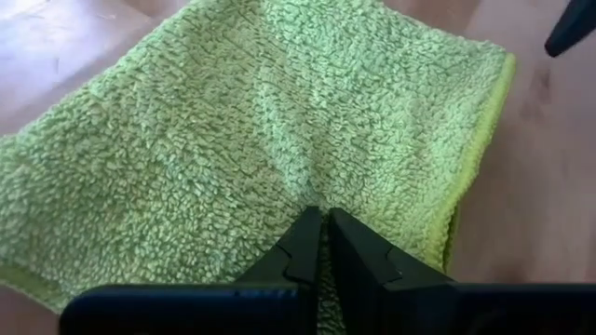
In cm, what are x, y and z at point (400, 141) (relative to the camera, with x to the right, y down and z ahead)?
(4.0, -1.1, 11.9)

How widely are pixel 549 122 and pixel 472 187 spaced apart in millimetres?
59

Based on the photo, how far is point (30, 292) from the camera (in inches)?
3.38

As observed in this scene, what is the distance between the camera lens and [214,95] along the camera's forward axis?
0.118 m

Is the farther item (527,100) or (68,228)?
(527,100)

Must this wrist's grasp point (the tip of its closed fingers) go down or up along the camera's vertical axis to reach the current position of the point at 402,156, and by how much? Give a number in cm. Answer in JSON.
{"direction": "up", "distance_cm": 2.4}

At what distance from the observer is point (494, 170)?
0.122 m

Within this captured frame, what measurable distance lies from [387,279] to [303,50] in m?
0.105

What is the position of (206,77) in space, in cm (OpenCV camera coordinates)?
(-3.7, -3.7, 11.9)

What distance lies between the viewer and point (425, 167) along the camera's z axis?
11.6 centimetres

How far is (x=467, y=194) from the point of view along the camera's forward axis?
0.117 m

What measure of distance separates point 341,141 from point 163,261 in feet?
0.244

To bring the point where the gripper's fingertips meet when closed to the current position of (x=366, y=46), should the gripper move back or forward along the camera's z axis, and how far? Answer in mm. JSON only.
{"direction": "forward", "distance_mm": 24}

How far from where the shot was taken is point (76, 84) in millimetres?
118

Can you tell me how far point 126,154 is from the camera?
102 mm

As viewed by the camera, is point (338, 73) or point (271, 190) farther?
point (338, 73)

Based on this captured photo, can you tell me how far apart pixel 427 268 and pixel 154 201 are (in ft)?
0.276

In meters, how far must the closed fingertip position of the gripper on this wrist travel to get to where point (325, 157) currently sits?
0.024

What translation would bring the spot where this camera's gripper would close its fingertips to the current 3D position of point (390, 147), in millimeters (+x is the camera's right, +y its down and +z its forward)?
(25, -28, 9)

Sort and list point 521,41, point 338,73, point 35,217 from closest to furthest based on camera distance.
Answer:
point 35,217 → point 338,73 → point 521,41

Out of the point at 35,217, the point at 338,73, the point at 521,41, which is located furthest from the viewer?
the point at 521,41

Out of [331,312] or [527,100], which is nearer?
[331,312]

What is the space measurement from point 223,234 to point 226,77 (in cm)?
6.3

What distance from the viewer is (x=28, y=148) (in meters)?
0.095

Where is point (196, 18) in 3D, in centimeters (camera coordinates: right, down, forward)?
(-4.2, -6.2, 12.3)

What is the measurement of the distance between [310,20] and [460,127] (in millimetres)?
79

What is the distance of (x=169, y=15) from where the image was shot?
5.26 inches
